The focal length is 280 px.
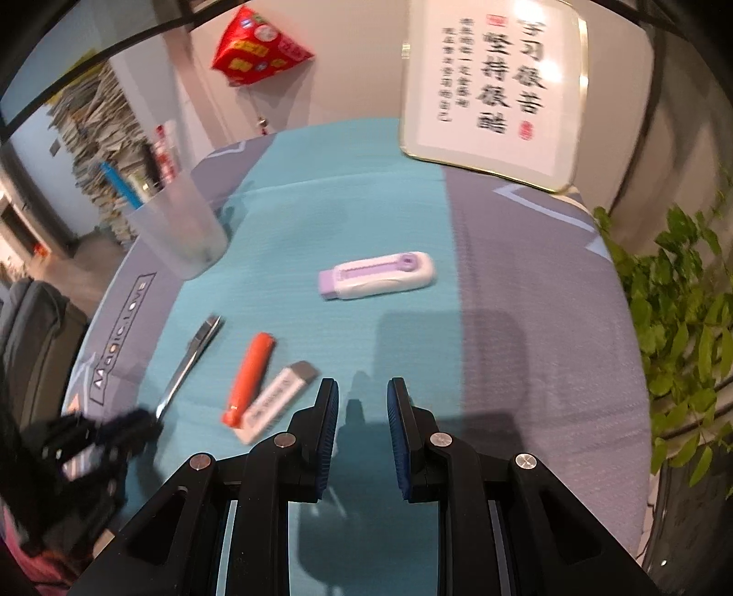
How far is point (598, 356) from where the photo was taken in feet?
0.47

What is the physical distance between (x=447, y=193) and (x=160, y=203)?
0.25m

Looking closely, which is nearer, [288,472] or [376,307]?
[288,472]

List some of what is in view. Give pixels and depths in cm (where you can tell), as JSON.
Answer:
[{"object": "white eraser", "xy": [280, 394], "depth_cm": 15.8}, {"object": "knife", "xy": [193, 358], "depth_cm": 18.9}, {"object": "purple-and-white slider eraser", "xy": [378, 275], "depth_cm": 18.6}, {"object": "framed calligraphy board", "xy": [490, 87], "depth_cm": 19.4}, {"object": "orange pen", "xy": [252, 376], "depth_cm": 16.6}, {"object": "green plant", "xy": [678, 294]}]

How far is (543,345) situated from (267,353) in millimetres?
181

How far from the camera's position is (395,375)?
0.16m

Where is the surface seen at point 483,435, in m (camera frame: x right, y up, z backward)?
(0.066, -0.067, -0.136)

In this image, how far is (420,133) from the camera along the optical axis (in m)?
0.26

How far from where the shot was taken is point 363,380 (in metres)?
0.17

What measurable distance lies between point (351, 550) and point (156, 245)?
0.895 feet

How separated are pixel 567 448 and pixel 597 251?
6.78 inches

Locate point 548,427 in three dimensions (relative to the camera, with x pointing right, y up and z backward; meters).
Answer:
(0.107, -0.066, -0.129)

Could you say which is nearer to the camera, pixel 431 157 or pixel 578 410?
pixel 578 410

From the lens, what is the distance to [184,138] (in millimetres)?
541

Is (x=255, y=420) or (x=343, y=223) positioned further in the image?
(x=343, y=223)

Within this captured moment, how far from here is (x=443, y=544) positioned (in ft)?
0.16

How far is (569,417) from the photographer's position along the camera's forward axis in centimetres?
12.8

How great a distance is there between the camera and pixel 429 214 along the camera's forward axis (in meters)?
0.23
